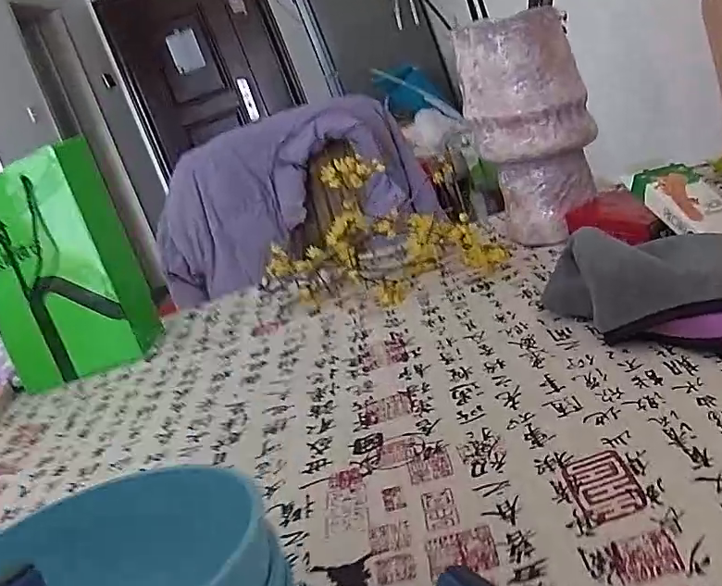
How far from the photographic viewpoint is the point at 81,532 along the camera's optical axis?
0.812ft

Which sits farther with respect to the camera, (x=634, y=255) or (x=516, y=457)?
(x=634, y=255)

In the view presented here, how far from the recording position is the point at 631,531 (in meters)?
0.297

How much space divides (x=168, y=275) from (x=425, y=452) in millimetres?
1133

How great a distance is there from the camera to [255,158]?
138.9 centimetres

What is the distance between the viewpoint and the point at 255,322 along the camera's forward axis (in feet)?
2.469

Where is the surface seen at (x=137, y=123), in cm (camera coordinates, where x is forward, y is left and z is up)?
(473.7, 156.8, 127.4)

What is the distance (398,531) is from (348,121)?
108.2 cm

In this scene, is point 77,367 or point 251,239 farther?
point 251,239

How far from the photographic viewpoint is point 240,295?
0.868 meters

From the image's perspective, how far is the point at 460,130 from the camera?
2.286 meters

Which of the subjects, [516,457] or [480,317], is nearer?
[516,457]

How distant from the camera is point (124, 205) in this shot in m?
4.225

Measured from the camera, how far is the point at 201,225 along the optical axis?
138.4cm

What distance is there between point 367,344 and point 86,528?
374mm

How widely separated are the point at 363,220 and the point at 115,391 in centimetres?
31.4

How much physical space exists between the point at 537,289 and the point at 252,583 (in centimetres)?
46.4

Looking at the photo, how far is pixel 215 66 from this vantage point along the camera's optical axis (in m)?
4.771

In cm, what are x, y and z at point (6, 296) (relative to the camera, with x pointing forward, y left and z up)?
(74.0, 41.6, 0.6)

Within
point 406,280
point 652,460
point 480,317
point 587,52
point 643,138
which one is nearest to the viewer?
point 652,460

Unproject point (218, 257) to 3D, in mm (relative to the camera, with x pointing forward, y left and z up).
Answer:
(1379, 285, 74)

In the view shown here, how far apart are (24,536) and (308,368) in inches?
14.29

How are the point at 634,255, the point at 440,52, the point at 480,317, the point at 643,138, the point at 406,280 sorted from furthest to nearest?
1. the point at 440,52
2. the point at 643,138
3. the point at 406,280
4. the point at 480,317
5. the point at 634,255
